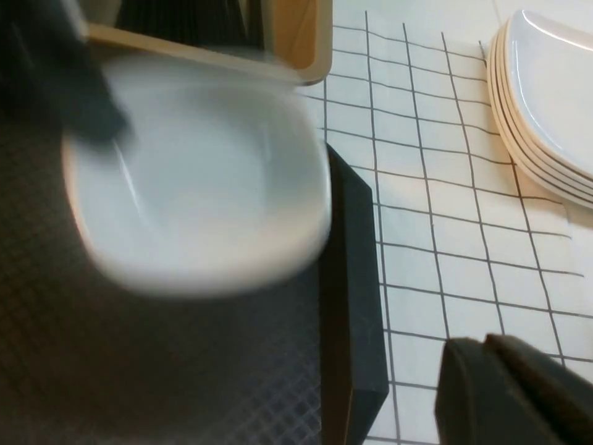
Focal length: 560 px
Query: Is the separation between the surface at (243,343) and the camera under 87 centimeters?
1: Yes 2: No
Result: 1
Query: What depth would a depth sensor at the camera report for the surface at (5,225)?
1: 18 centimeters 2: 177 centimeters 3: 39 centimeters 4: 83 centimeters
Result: 3
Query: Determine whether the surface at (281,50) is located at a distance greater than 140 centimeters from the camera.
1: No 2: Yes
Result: 1
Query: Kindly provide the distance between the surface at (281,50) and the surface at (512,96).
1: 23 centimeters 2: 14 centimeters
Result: 1
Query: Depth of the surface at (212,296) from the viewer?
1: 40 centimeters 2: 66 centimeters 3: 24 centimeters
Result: 1
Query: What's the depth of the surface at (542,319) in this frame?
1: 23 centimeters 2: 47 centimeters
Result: 2
